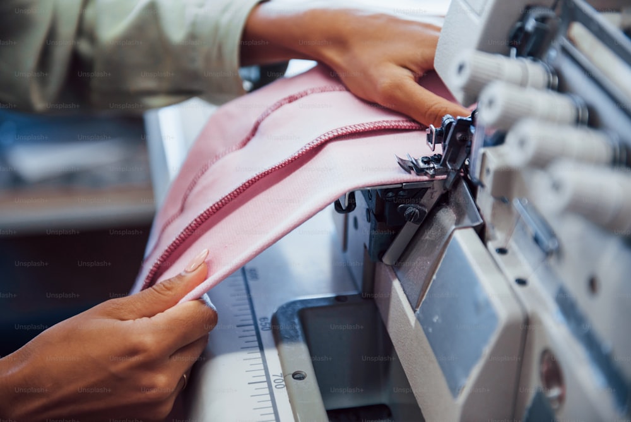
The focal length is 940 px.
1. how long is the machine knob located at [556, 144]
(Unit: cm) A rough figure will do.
It comes to about 6 cm.
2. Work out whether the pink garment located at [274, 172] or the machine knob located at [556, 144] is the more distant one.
Probably the pink garment.
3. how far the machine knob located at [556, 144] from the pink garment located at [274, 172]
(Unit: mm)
Best guess: 272 mm.
